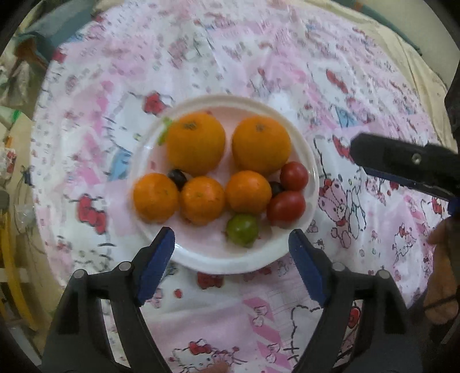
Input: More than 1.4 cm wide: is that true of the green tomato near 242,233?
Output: yes
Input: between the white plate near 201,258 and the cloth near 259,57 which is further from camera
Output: the cloth
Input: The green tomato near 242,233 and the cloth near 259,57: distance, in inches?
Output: 10.7 in
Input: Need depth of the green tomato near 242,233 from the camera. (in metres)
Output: 0.155 m
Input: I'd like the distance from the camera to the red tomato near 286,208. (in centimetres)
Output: 15.6 cm
